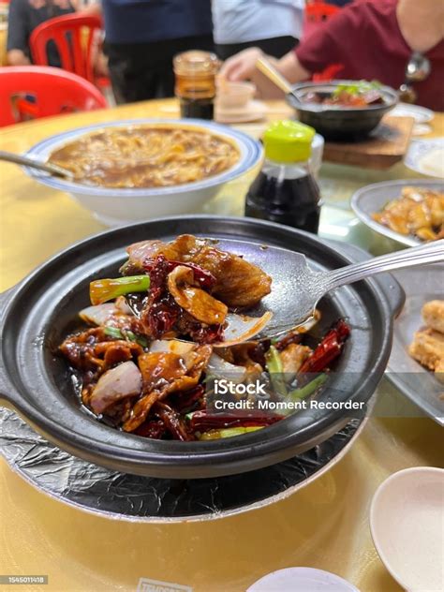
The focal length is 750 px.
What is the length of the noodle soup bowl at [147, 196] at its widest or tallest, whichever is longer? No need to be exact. 23 cm.
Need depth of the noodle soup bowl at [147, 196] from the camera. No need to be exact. 73 cm.
